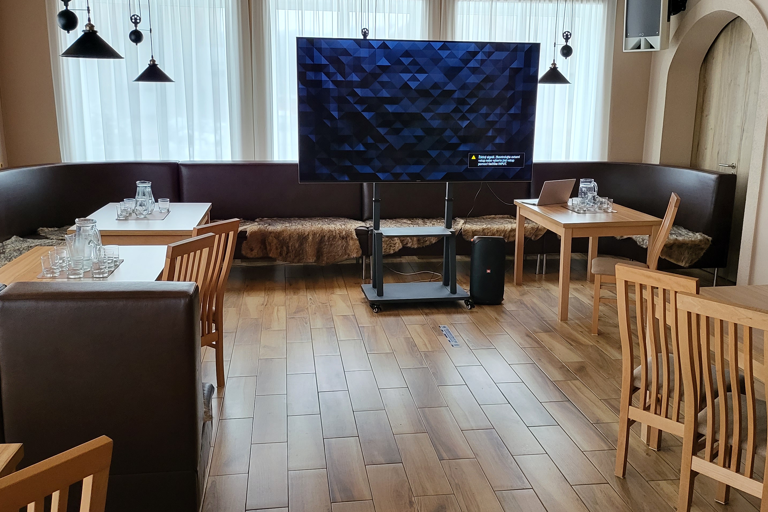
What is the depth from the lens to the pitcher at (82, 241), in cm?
397.7
